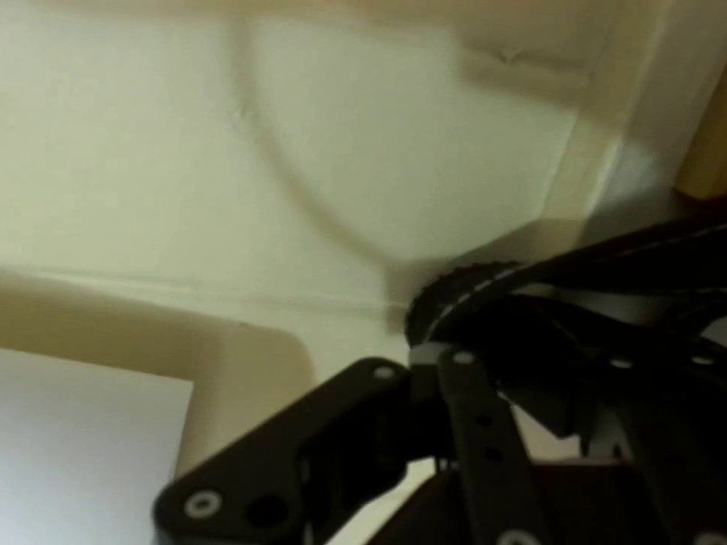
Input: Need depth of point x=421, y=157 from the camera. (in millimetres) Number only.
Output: 162
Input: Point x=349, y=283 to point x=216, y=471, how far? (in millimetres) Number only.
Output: 93
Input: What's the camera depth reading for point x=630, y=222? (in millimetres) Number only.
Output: 160
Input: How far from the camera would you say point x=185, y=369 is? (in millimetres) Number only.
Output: 178
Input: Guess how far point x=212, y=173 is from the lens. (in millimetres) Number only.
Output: 153
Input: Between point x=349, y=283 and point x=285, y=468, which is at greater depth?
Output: point x=349, y=283
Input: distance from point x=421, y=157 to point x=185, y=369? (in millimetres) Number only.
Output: 99
